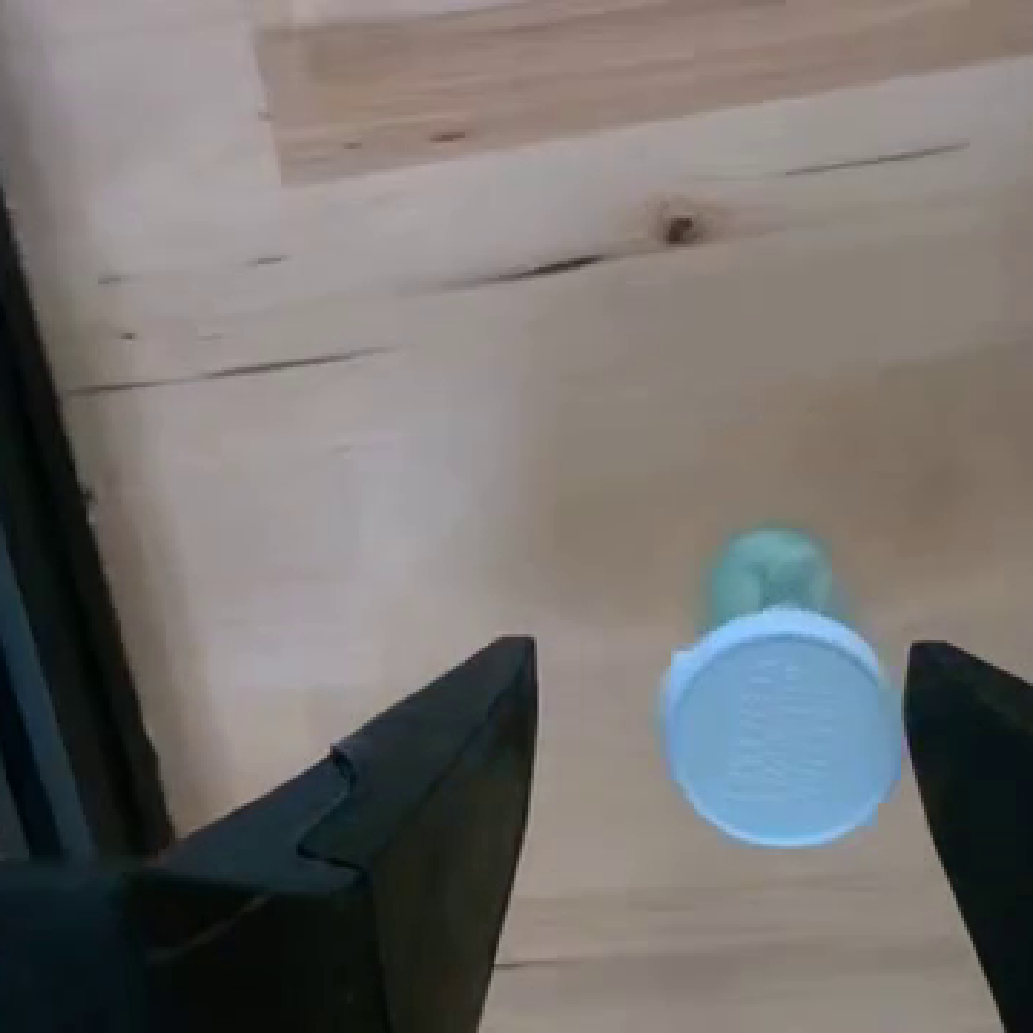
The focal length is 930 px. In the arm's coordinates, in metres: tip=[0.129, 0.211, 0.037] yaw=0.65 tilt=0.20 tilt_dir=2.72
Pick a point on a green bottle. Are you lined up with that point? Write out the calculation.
Green bottle: pixel (773, 692)
Spot straight below the gripper: (740, 686)
Offset right in the image ≈ 0.003 m
Offset up in the image ≈ 0.003 m
Image right, in the arm's axes = (cos(yaw), sin(yaw)) = (cos(0.65), sin(0.65)) = (0.796, 0.605)
Image up, in the arm's axes = (-sin(yaw), cos(yaw)) = (-0.605, 0.796)
Move = offset right × image right + offset up × image up = 0.003 × (0.796, 0.605) + 0.003 × (-0.605, 0.796) = (0.001, 0.004) m
Target = tip + move = (0.129, 0.211) + (0.001, 0.004) = (0.130, 0.215) m
Length of the move = √(0.001² + 0.004²) = 0.004 m
Lined up (within 0.02 m)? 0.004 < 0.02, so yes
